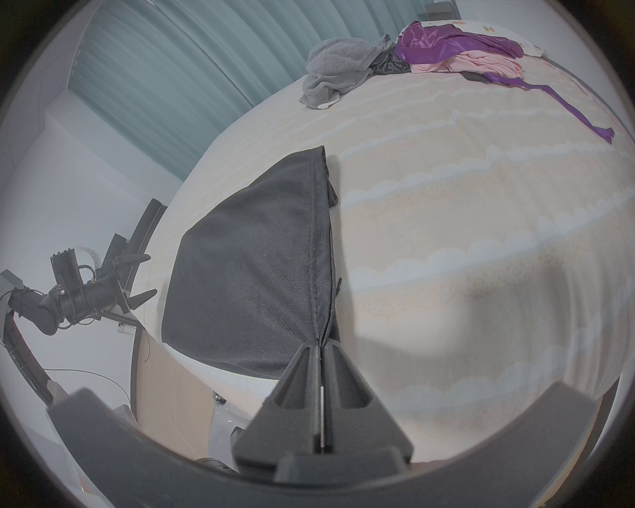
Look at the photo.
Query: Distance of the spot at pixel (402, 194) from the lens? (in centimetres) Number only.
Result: 13
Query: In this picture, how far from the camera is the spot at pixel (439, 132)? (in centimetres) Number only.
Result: 13
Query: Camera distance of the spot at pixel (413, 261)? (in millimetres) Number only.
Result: 101
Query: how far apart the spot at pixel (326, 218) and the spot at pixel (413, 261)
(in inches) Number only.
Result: 3
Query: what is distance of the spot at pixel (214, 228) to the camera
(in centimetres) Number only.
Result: 21
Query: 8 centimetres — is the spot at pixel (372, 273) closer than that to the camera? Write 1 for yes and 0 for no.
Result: 0
